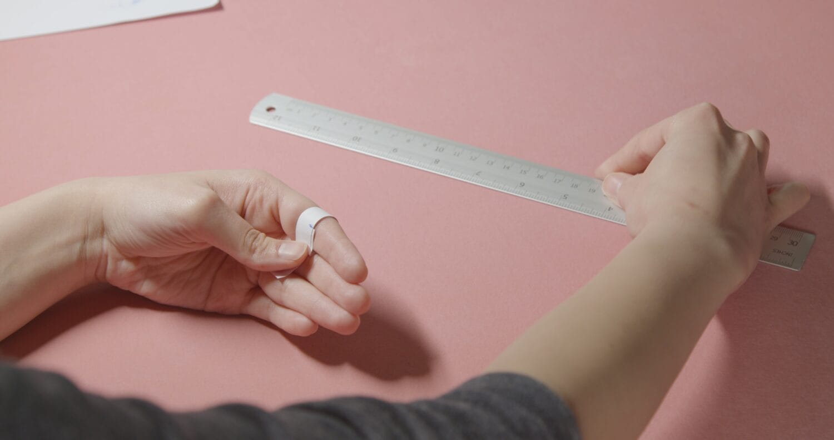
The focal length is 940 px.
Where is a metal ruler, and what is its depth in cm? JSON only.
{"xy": [475, 164], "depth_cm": 48.2}
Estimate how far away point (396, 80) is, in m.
0.535
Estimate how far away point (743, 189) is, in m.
0.404
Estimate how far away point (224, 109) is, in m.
0.522
